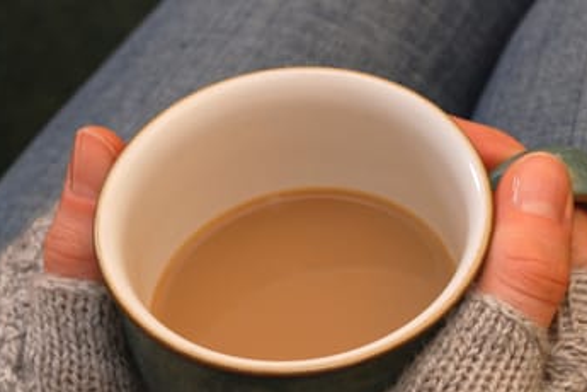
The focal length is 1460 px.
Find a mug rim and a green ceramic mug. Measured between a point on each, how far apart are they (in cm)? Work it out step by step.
Mug rim: pixel (305, 363), depth ≈ 32.0 cm
Green ceramic mug: pixel (254, 161), depth ≈ 38.3 cm
Difference across the image ≈ 5.3 cm
Depth difference = 38.3 - 32.0 = 6.3 cm
Distance = sqrt(difference across the image^2 + depth difference^2) = sqrt(5.3^2 + 6.3^2) = 8.2 cm
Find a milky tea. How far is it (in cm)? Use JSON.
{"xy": [302, 276], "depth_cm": 38.6}
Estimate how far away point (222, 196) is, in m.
0.387
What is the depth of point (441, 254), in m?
0.377
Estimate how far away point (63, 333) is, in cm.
37.0
